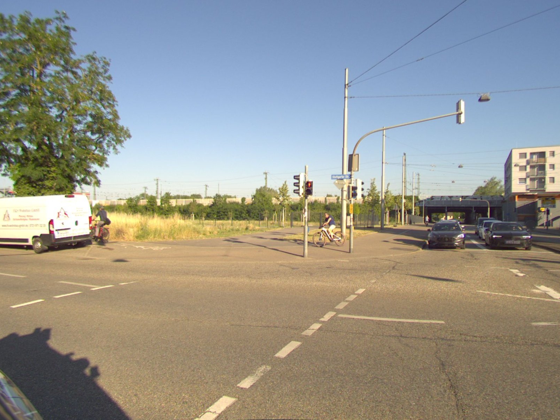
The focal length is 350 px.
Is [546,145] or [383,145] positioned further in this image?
[546,145]

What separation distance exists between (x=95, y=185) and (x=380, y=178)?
26.1m

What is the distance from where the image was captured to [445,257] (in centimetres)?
1371

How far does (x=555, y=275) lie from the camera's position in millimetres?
8906

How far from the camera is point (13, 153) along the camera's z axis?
23084 millimetres

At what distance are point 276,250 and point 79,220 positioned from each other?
918 cm

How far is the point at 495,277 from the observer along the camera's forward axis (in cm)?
850

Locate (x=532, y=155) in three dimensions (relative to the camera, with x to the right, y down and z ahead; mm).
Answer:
(57154, -11887, 78987)

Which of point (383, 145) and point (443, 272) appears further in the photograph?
point (383, 145)

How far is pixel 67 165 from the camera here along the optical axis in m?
25.5

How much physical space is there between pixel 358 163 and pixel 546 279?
8.38 metres

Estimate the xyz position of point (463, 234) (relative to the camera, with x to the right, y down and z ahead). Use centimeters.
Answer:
(958, 124, 1819)

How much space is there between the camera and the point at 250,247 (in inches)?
665

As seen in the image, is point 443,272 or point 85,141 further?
point 85,141

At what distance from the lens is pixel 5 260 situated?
12.3 meters

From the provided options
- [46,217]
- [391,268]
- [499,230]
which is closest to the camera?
[391,268]

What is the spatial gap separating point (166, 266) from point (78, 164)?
63.4 feet

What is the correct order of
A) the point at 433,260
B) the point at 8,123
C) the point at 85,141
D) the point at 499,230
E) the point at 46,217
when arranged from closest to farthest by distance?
the point at 433,260
the point at 46,217
the point at 499,230
the point at 8,123
the point at 85,141

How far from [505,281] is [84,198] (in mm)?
16762

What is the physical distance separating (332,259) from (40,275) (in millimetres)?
9211

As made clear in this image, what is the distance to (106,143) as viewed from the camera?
30572 mm

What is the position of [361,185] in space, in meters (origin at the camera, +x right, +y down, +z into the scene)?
(3.58, -1.05, 15.38)

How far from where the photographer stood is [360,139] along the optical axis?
49.7 ft
